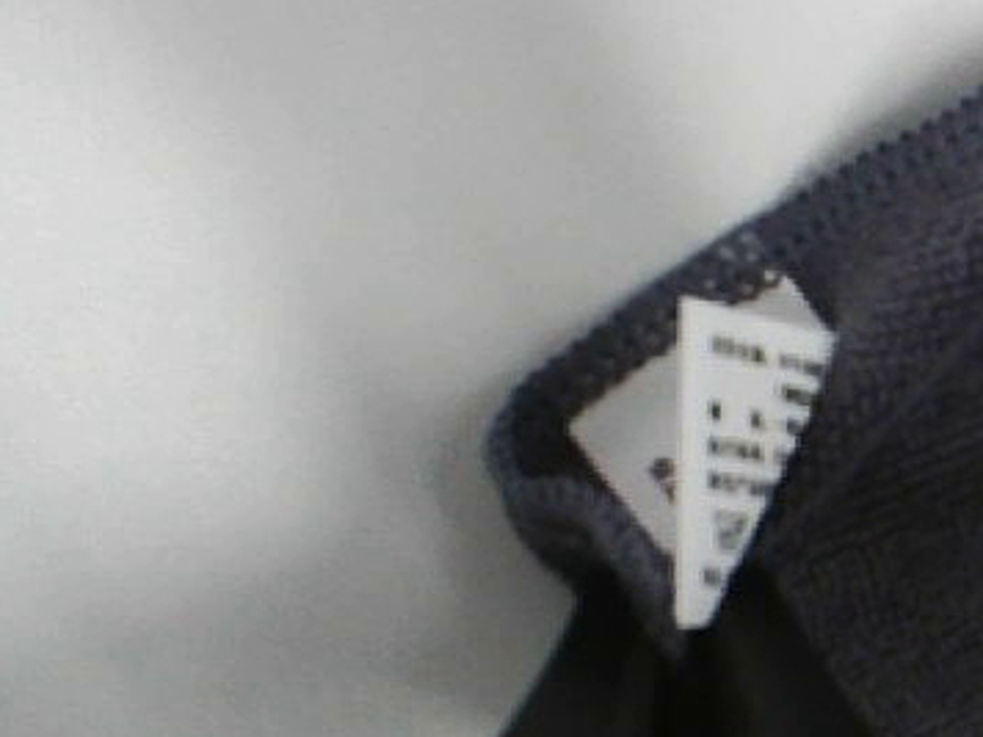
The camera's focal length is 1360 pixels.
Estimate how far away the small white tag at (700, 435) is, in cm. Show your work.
Actual size ≈ 1.7 cm
Opposite edges: (609, 393), (780, 473)
Apparent size = sqrt((780 - 609)^2 + (473 - 393)^2) = 189 px
Depth = focal length * actual size / apparent size = 1360 * 1.7 / 189 = 12.2 cm
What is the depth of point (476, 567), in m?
0.126
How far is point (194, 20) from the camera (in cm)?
12.0
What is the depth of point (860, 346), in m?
0.126
